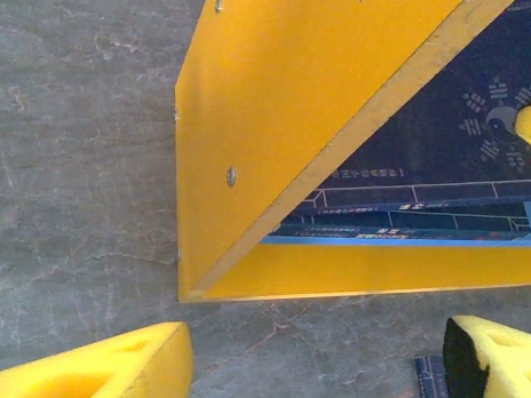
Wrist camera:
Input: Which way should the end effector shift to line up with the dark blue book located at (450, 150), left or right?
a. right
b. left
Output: a.
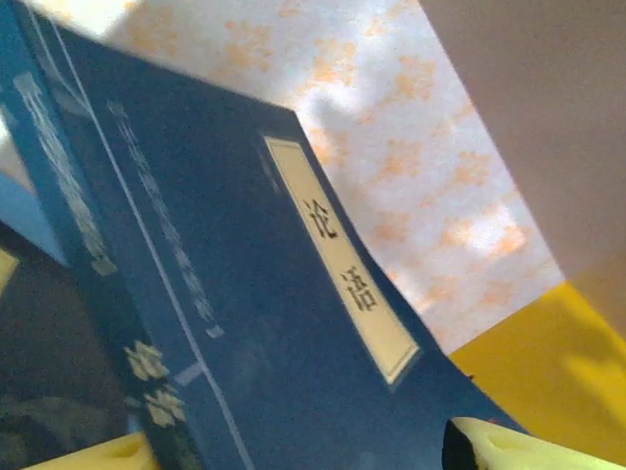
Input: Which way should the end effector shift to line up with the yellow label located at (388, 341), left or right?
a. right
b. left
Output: a.
